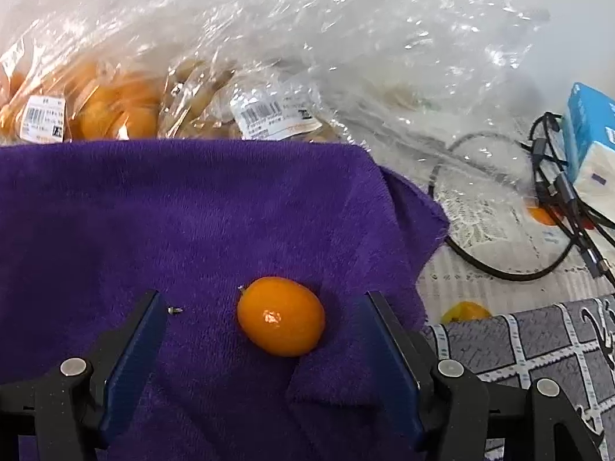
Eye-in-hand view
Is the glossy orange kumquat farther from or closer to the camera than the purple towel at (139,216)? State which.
closer
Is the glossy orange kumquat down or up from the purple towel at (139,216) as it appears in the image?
down
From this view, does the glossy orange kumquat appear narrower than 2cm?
No.
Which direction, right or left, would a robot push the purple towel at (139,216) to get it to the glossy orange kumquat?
right
